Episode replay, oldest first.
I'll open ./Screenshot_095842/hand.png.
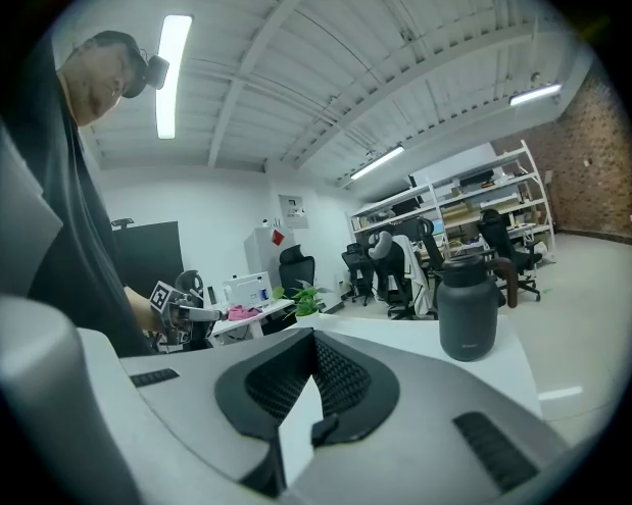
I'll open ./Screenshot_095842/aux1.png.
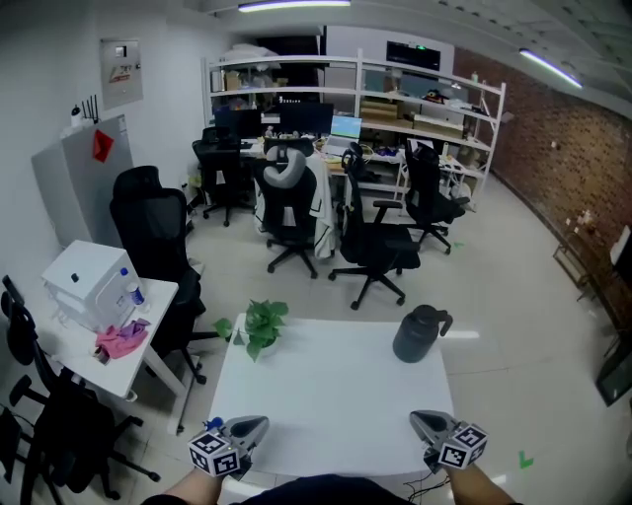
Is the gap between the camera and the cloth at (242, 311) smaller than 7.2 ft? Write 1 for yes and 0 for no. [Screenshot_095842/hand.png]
1
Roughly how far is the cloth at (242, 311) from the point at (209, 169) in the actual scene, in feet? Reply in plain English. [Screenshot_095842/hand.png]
It comes to 7.4 ft.
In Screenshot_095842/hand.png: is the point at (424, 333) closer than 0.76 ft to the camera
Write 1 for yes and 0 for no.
0
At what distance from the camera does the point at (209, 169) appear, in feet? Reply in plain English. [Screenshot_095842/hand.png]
About 6.3 ft from the camera.
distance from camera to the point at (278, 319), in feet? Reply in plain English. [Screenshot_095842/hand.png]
Approximately 4.7 ft.
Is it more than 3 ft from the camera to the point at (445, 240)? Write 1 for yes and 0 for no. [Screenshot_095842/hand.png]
1
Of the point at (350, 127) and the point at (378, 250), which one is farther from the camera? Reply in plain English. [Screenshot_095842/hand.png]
Farther: the point at (350, 127)
